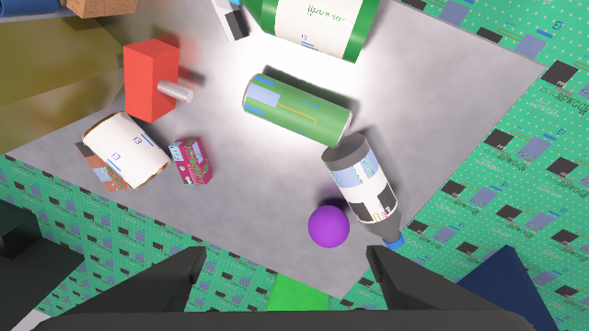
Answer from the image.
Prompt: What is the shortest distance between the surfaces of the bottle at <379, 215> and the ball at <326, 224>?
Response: approx. 18mm

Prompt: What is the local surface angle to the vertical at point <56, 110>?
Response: approx. 0°

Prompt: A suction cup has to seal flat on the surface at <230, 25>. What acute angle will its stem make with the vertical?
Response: approx. 0°

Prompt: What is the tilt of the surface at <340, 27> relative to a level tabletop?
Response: approx. 2°

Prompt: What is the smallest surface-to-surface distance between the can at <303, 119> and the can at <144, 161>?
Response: approx. 179mm

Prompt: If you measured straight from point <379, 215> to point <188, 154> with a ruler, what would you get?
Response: approx. 305mm

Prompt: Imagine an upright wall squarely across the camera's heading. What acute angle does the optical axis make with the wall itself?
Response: approx. 35°

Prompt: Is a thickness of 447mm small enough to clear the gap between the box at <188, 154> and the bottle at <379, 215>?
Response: no

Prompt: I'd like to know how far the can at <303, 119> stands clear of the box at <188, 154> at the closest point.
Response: approx. 120mm

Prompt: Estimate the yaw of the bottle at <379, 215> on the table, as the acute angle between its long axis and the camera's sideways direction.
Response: approx. 59°

